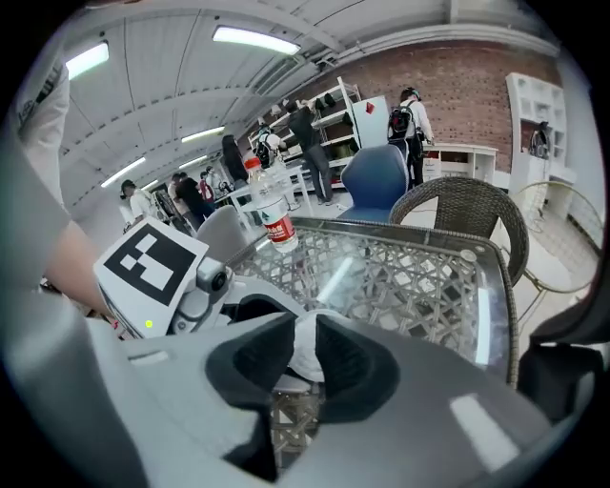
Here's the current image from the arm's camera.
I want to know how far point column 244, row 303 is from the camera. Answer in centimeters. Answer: 13.1 cm, roughly.
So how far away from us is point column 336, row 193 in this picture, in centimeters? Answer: 288.0 cm, roughly.
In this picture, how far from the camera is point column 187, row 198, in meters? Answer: Roughly 2.273 m from the viewpoint.
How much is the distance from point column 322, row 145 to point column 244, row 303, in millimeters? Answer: About 3012 mm.
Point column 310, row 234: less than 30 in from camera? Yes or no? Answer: yes
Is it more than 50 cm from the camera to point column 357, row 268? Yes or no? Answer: no
